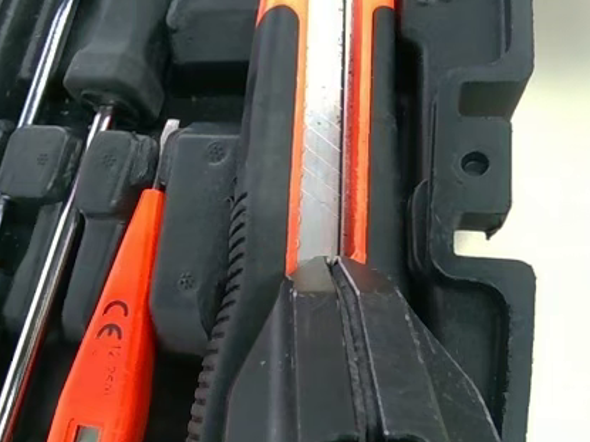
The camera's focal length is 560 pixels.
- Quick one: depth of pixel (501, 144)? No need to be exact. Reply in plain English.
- Estimated at 97 millimetres.
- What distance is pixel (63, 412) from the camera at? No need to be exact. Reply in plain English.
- Approximately 100 millimetres.
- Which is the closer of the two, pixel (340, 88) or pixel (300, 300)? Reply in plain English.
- pixel (300, 300)
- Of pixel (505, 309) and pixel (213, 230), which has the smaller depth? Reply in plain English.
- Closer: pixel (505, 309)
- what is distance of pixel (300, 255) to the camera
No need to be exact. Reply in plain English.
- Around 100 millimetres.
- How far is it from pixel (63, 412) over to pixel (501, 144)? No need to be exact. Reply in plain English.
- I get 91 millimetres.
